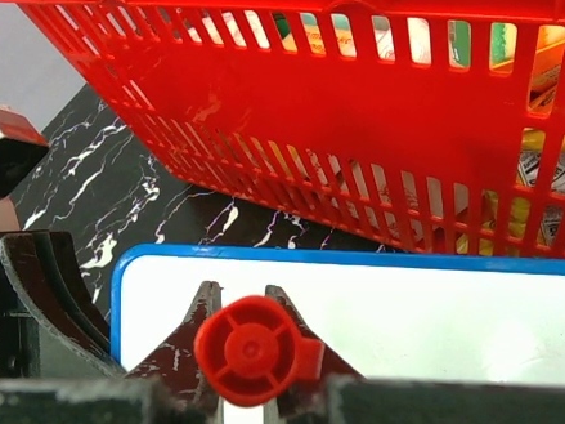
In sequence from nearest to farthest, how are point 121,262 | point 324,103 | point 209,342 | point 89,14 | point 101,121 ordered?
point 209,342 → point 121,262 → point 324,103 → point 89,14 → point 101,121

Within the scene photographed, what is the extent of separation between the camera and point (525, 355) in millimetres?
186

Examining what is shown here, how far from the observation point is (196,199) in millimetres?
477

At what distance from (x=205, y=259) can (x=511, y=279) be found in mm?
124

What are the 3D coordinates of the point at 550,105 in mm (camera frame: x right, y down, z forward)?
(104, -42, 204)

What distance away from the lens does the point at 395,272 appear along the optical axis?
0.200m

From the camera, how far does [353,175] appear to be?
1.030 feet

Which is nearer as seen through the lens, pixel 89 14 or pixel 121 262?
pixel 121 262

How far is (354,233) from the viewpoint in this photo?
1.264 feet

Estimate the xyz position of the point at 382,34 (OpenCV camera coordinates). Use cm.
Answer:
(4.2, -7.5, 21.9)

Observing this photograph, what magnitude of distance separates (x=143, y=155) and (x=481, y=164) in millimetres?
390

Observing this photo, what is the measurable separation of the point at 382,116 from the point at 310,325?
10.9cm

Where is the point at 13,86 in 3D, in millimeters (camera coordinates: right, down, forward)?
(-348, -161, 636)

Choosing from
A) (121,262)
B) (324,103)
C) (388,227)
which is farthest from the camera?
(388,227)

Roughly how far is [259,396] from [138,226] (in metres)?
0.427

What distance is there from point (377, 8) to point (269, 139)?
0.496ft

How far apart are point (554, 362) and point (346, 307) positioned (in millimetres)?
77

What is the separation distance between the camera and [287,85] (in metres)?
0.268

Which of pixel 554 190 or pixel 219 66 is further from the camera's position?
pixel 219 66

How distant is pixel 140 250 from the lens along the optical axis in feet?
0.772

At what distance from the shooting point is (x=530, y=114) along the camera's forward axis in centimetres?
20.5

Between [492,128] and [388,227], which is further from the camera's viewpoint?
[388,227]

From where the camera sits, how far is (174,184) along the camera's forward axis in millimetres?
500
